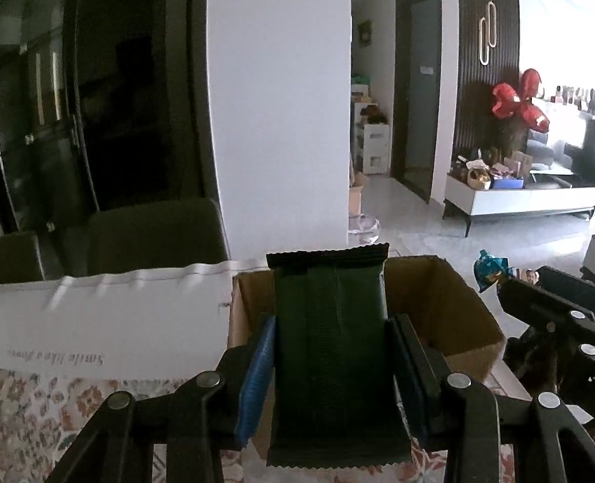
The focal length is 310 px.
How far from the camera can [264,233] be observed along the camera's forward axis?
4.878 ft

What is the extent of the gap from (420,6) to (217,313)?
327.7cm

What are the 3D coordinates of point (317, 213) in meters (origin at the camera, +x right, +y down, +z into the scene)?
(0.094, -0.134, 1.484)

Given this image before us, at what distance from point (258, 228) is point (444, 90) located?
1929 mm

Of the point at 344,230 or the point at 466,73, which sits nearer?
the point at 344,230

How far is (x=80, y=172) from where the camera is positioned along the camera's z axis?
1.29m

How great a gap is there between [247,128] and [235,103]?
0.12 metres

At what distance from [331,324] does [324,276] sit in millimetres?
20

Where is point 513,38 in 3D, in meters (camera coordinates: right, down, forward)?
(1.731, -1.723, 1.722)

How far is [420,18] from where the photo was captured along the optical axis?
91.64 inches

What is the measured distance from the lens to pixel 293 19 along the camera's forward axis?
104.2 centimetres

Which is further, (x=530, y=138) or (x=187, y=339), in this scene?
(x=530, y=138)

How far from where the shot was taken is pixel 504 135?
208.2cm

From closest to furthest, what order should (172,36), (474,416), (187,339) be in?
(474,416) < (187,339) < (172,36)

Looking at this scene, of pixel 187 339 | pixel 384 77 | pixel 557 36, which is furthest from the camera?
pixel 384 77

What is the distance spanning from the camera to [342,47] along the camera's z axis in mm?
1127

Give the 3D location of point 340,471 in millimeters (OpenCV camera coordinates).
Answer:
(38, 241, 261)

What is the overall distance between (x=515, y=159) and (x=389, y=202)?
4.051 ft

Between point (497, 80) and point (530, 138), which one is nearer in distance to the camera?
point (497, 80)

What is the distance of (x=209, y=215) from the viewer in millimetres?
670

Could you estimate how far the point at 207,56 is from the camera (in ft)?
3.50

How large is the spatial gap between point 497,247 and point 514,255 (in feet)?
0.49

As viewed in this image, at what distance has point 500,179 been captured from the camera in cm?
192.1
